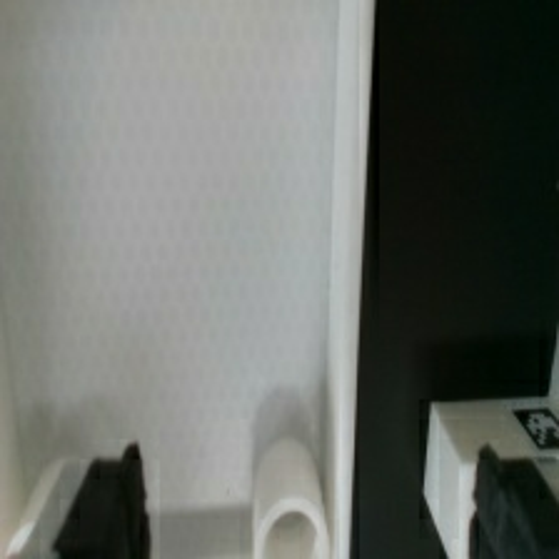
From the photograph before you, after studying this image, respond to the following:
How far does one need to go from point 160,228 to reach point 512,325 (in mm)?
170

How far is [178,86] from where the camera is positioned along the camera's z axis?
0.521 ft

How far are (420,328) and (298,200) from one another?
7.1 centimetres

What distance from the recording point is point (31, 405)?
0.578 feet

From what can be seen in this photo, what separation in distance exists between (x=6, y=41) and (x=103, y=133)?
0.039m

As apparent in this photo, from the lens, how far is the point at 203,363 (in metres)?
0.181

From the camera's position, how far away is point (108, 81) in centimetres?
15.6

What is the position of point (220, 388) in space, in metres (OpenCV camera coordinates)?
(-0.029, 0.030, 0.185)

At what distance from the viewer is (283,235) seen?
0.572 ft

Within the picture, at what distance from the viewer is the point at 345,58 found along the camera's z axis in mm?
162

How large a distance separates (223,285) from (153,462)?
0.060 m

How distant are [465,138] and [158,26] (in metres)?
0.133

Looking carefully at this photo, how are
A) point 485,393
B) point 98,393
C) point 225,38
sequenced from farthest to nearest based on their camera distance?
point 485,393 → point 98,393 → point 225,38

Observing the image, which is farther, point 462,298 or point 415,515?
point 415,515

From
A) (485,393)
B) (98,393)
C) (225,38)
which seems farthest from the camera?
(485,393)

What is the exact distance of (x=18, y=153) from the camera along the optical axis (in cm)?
15.7

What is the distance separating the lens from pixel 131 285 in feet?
0.562

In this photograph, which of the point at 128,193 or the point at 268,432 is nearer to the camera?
the point at 128,193

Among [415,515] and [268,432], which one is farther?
[415,515]

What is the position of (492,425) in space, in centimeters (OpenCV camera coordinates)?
(10.1, 4.1, 19.0)

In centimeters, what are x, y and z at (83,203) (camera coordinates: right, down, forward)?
(-8.2, -1.7, 16.3)

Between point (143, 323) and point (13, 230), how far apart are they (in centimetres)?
5.5

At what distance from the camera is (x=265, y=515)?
16.9cm
